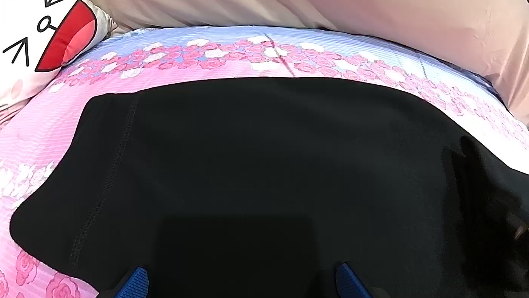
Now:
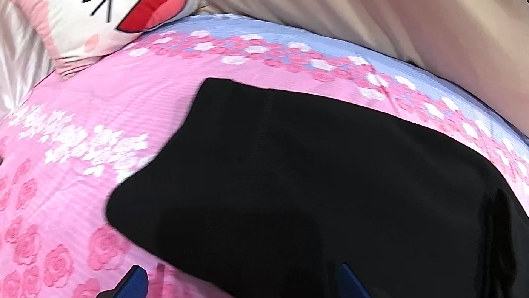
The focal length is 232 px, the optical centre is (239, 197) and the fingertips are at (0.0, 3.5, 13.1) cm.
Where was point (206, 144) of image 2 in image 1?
[85, 155]
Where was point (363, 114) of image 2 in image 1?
[238, 84]
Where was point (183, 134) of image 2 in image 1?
[69, 155]
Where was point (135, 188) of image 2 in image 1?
[28, 211]
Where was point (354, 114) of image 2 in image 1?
[228, 88]
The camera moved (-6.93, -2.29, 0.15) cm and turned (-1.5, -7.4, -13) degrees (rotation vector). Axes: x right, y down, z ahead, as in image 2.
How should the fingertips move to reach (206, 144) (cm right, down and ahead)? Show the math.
Same point in image 1: (85, 155)
Lens distortion: too large to triangulate
Depth ~ 17.5 cm
Right of the camera ~ -2.6 cm
Down from the camera ~ -4.1 cm
Offset = (right, down, depth) - fingertips = (-2.6, -4.1, 17.5) - (0.0, 3.5, 13.1) = (-2.6, -7.6, 4.4) cm
Between the fingers? no
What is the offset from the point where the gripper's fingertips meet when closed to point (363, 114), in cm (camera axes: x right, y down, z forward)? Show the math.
Same point in image 1: (238, 84)
Lens distortion: too large to triangulate
Depth ~ 19.0 cm
Right of the camera ~ 11.9 cm
Down from the camera ~ -8.1 cm
Offset = (right, down, depth) - fingertips = (11.9, -8.1, 19.0) - (0.0, 3.5, 13.1) = (11.9, -11.6, 5.9) cm
Between the fingers? no
